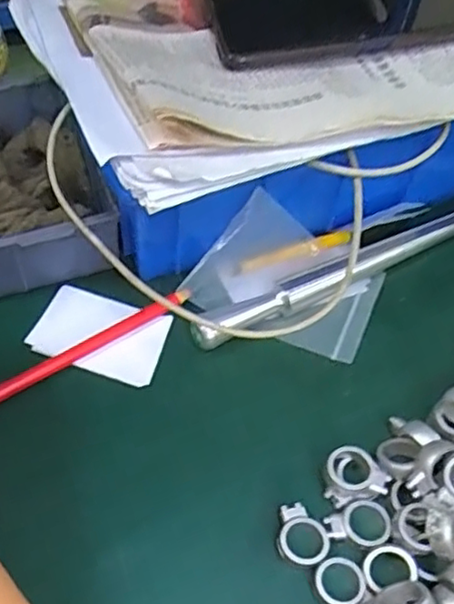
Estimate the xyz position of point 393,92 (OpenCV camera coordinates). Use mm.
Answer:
(91, -112, 391)

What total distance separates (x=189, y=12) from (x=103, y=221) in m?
0.149

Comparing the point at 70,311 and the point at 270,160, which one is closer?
the point at 270,160

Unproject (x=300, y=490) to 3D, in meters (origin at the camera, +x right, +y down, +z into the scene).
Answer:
(0.041, 0.106, 0.343)

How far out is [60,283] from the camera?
41.8 centimetres

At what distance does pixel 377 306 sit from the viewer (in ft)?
1.411

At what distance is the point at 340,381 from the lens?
0.393 m

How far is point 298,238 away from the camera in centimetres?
43.7

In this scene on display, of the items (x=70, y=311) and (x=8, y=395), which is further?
(x=70, y=311)

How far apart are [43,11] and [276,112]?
0.604 ft

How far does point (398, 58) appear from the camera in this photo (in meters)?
0.410

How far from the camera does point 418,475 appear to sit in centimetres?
33.3

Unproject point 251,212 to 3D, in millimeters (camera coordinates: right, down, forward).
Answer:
(13, -51, 400)

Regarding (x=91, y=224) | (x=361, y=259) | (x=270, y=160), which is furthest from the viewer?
(x=361, y=259)

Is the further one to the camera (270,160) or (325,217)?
(325,217)

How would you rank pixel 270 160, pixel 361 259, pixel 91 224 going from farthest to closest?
pixel 361 259
pixel 91 224
pixel 270 160

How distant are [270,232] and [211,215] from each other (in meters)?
0.043

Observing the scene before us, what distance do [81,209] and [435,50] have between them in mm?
226

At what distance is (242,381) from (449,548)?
5.80 inches

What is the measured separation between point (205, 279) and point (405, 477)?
0.171 m

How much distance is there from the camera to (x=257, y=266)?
43.4 cm

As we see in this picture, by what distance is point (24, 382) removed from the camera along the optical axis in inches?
14.26

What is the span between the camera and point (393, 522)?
324mm
